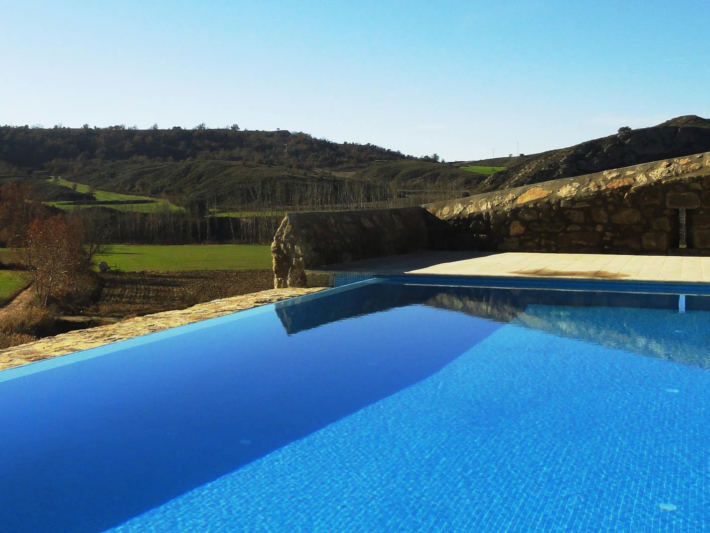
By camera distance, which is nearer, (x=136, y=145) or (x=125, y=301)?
(x=125, y=301)

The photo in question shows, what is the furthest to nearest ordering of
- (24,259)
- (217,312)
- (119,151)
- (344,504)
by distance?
(119,151)
(24,259)
(217,312)
(344,504)

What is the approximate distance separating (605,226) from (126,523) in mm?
7292

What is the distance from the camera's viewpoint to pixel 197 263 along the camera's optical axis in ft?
128

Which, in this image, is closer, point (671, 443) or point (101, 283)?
point (671, 443)

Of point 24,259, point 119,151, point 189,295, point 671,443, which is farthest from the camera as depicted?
point 119,151

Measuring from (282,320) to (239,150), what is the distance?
2743 inches

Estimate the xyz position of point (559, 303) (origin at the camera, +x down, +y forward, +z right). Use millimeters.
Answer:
(271, 5619, 1503)

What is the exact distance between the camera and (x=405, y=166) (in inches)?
2549

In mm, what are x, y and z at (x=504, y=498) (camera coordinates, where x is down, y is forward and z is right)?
(654, 2131, 418)

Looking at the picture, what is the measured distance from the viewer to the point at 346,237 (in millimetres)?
7745

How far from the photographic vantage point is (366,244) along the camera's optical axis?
804 cm

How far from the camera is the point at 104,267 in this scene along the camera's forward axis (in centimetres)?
3760

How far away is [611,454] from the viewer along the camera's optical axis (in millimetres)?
2496

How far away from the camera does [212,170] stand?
215 feet

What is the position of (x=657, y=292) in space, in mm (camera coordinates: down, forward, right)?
(198, 5827, 2279)

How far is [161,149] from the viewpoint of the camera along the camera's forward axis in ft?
240

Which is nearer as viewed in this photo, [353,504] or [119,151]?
[353,504]

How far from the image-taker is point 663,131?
3971cm

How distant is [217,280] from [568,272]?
29.4 metres

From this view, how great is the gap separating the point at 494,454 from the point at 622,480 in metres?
0.40

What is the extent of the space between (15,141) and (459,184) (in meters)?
45.4

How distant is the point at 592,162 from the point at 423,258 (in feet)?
107
